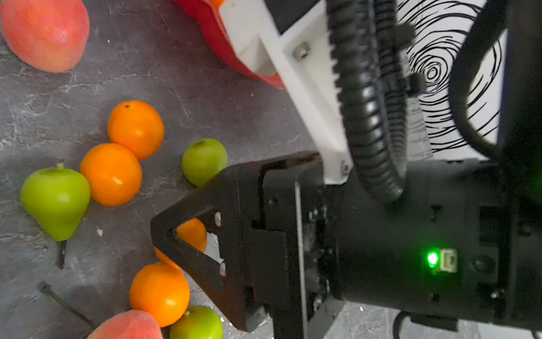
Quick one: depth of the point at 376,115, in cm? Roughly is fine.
It's roughly 9 centimeters from the lens.
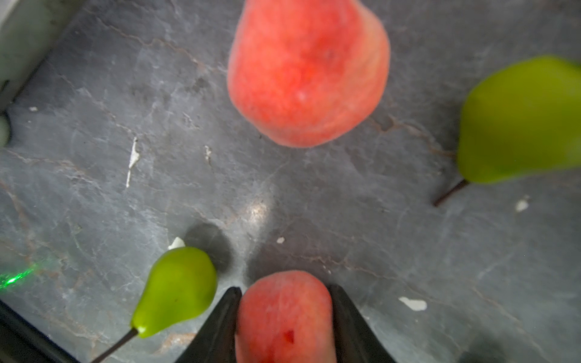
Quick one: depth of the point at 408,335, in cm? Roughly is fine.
It's roughly 9 centimeters from the lens.
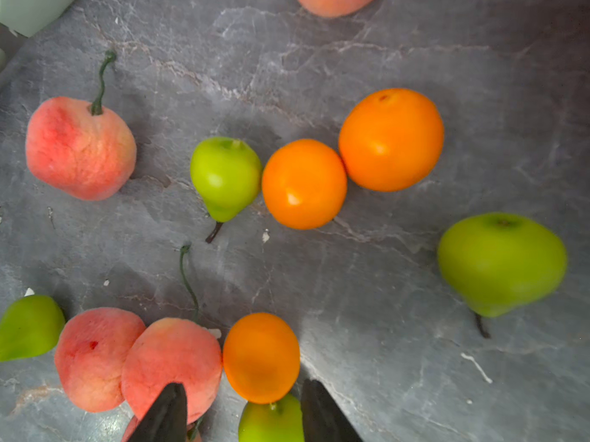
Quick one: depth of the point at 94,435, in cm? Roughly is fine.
It's roughly 15 centimeters from the lens.
